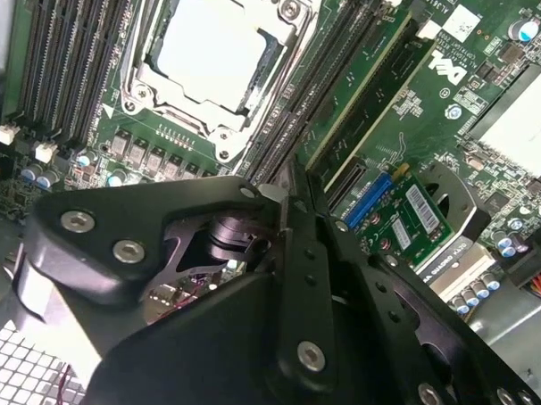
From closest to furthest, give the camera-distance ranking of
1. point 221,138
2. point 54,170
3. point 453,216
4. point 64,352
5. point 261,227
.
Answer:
1. point 64,352
2. point 261,227
3. point 453,216
4. point 221,138
5. point 54,170

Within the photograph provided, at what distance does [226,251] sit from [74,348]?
52 millimetres

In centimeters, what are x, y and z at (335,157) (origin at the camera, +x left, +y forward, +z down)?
(-3.3, 18.1, -2.3)

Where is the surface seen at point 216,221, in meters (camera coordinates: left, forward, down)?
(0.017, 0.111, 0.006)

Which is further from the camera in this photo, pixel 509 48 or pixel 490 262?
pixel 490 262

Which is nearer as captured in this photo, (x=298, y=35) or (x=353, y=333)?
(x=353, y=333)

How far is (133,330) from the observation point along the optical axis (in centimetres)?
6.9

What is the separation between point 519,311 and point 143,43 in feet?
0.89

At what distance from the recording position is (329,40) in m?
0.17

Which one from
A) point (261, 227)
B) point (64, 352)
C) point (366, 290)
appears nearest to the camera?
point (64, 352)

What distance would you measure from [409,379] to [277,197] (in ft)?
0.27

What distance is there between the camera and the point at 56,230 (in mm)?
69

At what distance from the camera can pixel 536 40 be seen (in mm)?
163

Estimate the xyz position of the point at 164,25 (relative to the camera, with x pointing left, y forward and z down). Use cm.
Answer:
(4.9, 16.3, -8.2)

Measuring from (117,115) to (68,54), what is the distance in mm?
36

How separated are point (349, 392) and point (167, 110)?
0.531 ft

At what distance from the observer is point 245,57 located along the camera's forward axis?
0.17 m

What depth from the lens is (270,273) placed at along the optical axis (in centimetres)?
9.3

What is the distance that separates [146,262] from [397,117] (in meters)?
0.16

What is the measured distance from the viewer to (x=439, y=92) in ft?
0.58

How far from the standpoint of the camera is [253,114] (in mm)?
186

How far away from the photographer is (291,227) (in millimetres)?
111
